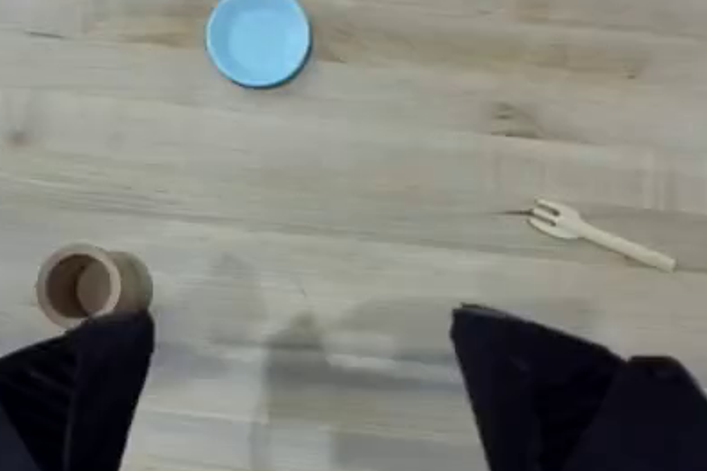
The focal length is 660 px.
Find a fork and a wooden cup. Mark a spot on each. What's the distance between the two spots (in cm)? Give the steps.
Fork: at (599, 234), depth ≈ 49.8 cm
Wooden cup: at (89, 286), depth ≈ 47.8 cm
Gap across the image ≈ 38.2 cm
Depth gap = 49.8 - 47.8 = 2.0 cm
Total distance = √(gap across the image² + depth gap²) = √(38.2² + 2.0²) = 38.3 cm
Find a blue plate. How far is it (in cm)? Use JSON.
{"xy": [259, 36], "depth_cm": 50.9}
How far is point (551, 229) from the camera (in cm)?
49.9
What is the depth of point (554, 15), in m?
0.51
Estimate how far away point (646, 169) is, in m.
0.51
